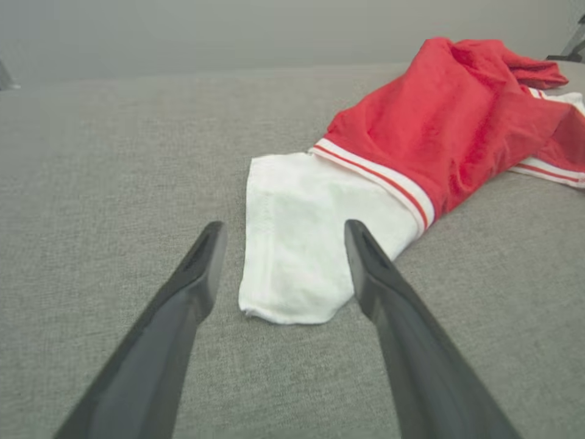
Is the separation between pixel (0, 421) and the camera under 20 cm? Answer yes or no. Yes.
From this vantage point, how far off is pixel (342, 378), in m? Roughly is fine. 0.15 m.
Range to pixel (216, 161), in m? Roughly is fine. 0.22 m.
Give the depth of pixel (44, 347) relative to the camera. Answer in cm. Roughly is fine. 13 cm.
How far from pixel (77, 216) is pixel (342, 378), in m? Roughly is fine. 0.18 m.
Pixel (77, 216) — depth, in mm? 178 mm.
